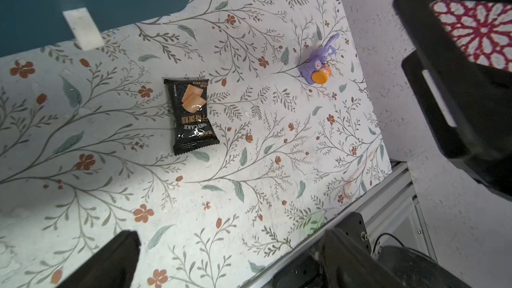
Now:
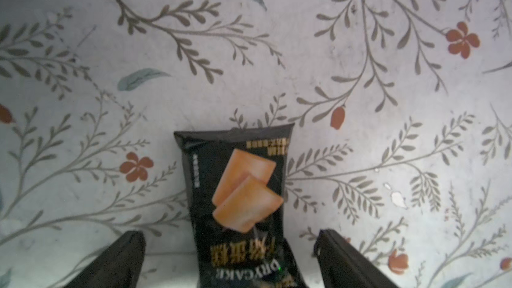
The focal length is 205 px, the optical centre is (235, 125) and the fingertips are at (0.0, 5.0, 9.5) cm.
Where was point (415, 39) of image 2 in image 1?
[248, 59]
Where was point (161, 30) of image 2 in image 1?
[156, 41]
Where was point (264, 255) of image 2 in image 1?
[199, 119]
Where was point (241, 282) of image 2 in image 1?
[193, 130]
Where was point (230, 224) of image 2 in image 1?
[188, 109]
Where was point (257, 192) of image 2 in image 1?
[197, 98]
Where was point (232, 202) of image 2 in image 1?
[189, 101]
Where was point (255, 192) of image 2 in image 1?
[197, 98]
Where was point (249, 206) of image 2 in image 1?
[195, 102]
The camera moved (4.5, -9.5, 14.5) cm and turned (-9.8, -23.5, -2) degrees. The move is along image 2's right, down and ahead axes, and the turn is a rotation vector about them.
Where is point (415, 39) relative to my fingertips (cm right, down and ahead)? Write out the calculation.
In image 1: (248, 59)
Lens distortion: small
Corrected for the turn = (248, 59) rotated by (9.8, 23.5, 2) degrees = (349, 8)
Disparity in x = 349 − 415 = -66 px
Pixels from centre = 349 − 235 = 114 px
Depth = (focal length × move right − pixels from centre × move ahead) / disparity = (205 × 4.5 − 114 × 14.5) / (-66) = (922.5 − 1653) / (-66) = -730.5 / (-66) = 11.1 cm
Right of the camera ≈ 9.8 cm
Down from the camera ≈ -4.3 cm
From the fingertips = (right, down, depth) − fingertips = (9.8, -4.3, 11.1) − (0.0, 5.0, 9.5) = (9.8, -9.3, 1.6) cm
Would closing now pinch that exact spot? no
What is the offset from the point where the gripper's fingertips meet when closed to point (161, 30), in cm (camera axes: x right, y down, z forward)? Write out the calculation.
In image 1: (156, 41)
Lens distortion: small
Corrected for the turn = (156, 41) rotated by (9.8, 23.5, 2) degrees = (245, 2)
Disparity in x = 245 − 161 = 84 px
Pixels from centre = 245 − 235 = 10 px
Depth = (focal length × move right − pixels from centre × move ahead) / disparity = (205 × 4.5 − 10 × 14.5) / 84 = (922.5 − 145) / 84 = 777.5 / 84 = 9.3 cm
Right of the camera ≈ -3.3 cm
Down from the camera ≈ -4.0 cm
From the fingertips = (right, down, depth) − fingertips = (-3.3, -4.0, 9.3) − (0.0, 5.0, 9.5) = (-3.3, -9.0, -0.2) cm
Would closing now pinch that exact spot? no
